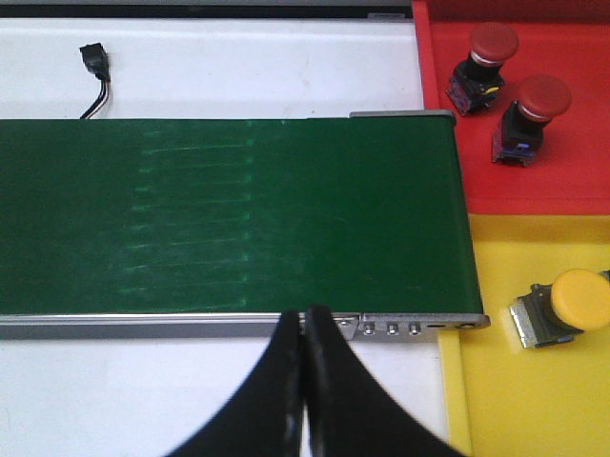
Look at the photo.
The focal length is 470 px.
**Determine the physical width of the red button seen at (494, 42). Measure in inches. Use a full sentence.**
The width of the red button seen at (494, 42) is 1.4 in.

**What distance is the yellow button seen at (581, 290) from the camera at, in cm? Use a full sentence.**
The distance between the lens and the yellow button seen at (581, 290) is 28.7 cm.

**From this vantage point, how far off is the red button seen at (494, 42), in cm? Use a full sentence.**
The red button seen at (494, 42) lies at roughly 37.2 cm from the camera.

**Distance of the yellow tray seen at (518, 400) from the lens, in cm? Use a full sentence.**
The camera is separated from the yellow tray seen at (518, 400) by 33.1 cm.

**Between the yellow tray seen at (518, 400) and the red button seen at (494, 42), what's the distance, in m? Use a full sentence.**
Going straight from the yellow tray seen at (518, 400) to the red button seen at (494, 42) covers 0.269 m.

